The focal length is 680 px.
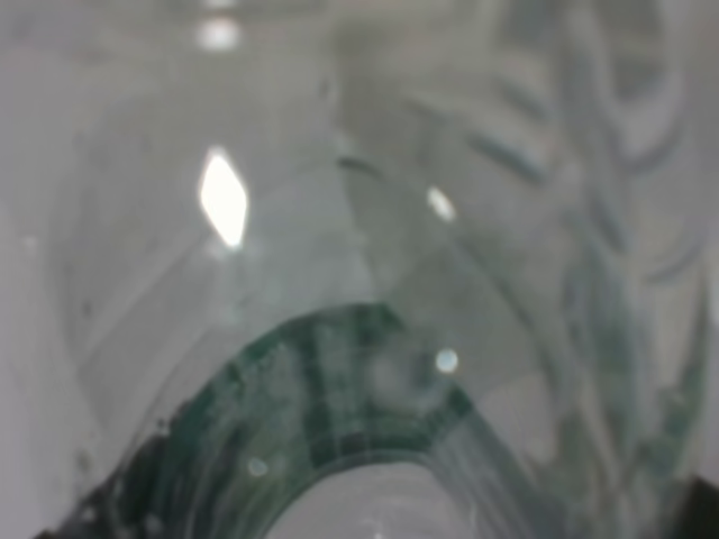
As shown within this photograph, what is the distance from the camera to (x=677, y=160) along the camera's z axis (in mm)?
204

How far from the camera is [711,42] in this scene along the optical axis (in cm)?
17.3

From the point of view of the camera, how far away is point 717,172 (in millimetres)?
191

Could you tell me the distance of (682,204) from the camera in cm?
21.0

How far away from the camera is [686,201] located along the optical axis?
8.20 inches

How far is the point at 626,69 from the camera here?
208 mm

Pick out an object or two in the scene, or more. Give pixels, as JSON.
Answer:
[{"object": "clear bottle", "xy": [337, 225]}]
